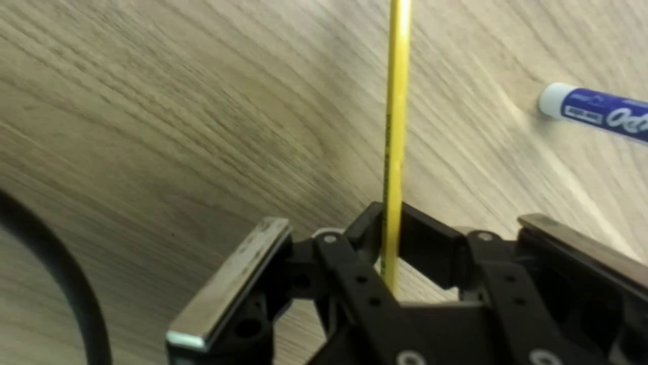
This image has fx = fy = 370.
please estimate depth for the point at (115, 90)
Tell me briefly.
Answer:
Depth: 0.170 metres.
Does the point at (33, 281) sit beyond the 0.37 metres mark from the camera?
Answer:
no
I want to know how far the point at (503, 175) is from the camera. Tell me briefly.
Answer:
The depth is 0.224 metres.
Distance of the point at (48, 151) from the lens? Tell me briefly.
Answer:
I'd say 0.176 metres.
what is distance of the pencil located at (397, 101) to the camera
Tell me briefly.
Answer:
Looks like 0.139 metres.
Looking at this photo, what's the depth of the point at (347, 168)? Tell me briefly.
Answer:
Roughly 0.205 metres from the viewpoint.
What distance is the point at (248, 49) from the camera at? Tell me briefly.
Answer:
The point at (248, 49) sits about 0.173 metres away.
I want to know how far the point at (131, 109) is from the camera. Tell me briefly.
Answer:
Close to 0.175 metres.
